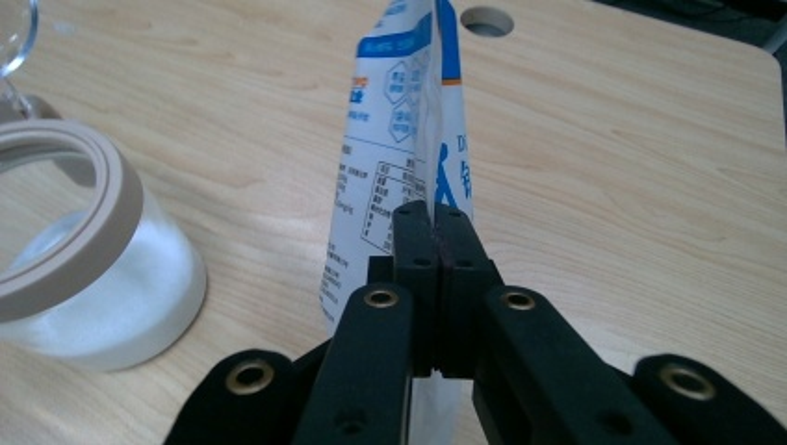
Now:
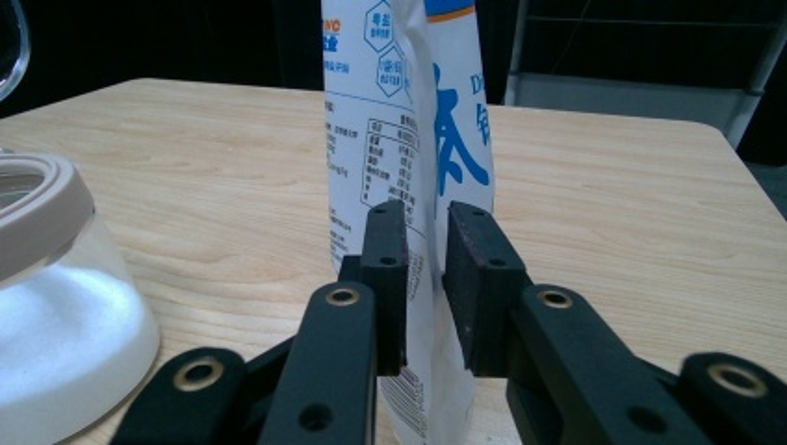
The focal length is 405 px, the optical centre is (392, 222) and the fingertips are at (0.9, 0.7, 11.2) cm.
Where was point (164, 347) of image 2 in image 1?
[210, 280]
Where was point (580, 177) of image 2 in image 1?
[611, 118]
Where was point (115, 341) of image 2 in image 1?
[175, 291]
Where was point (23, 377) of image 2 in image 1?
[111, 329]
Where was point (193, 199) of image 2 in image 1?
[211, 98]
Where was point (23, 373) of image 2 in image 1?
[111, 326]
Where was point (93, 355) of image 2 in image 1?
[161, 305]
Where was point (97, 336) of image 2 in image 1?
[161, 288]
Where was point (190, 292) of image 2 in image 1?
[222, 220]
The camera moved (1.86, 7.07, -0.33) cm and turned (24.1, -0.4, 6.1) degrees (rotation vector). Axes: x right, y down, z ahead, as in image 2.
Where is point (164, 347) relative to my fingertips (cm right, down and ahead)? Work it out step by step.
In image 1: (210, 280)
Lens distortion: small
With the camera's turn undone = (210, 280) rotated by (-24.1, 0.4, -6.1) degrees = (199, 501)
Shift in y = 501 − 347 = 154 px
Pixels from centre = 501 − 222 = 279 px
Depth = (focal length × move down − pixels from centre × move ahead) ÷ shift = (405 × 7.07 − 279 × (-0.33)) ÷ 154 = (2863.35 − (-92.07)) ÷ 154 = 2955.42 ÷ 154 = 19.2 cm
Right of the camera = (x − centre x) × depth ÷ focal length = (164 − 392) × 19.2 ÷ 405 = -10.8 cm
Down from the camera = (y − centre y) × depth ÷ focal length = (347 − 222) × 19.2 ÷ 405 = 5.9 cm
From the fingertips = (right, down, depth) − fingertips = (-10.8, 5.9, 19.2) − (0.9, 0.7, 11.2) = (-11.7, 5.2, 8.0) cm
Is that point where the fingertips would close? no
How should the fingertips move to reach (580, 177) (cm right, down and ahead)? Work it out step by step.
In image 1: (611, 118)
Lens distortion: small
With the camera's turn undone = (611, 118) rotated by (-24.1, 0.4, -6.1) degrees = (605, 268)
Shift in y = 268 − 177 = 91 px
Pixels from centre = 268 − 222 = 46 px
Depth = (focal length × move down − pixels from centre × move ahead) ÷ shift = (405 × 7.07 − 46 × (-0.33)) ÷ 91 = (2863.35 − (-15.18)) ÷ 91 = 2878.53 ÷ 91 = 31.6 cm
Right of the camera = (x − centre x) × depth ÷ focal length = (580 − 392) × 31.6 ÷ 405 = 14.7 cm
Down from the camera = (y − centre y) × depth ÷ focal length = (177 − 222) × 31.6 ÷ 405 = -3.5 cm
From the fingertips = (right, down, depth) − fingertips = (14.7, -3.5, 31.6) − (0.9, 0.7, 11.2) = (13.8, -4.2, 20.4) cm
Is that point where the fingertips would close? no
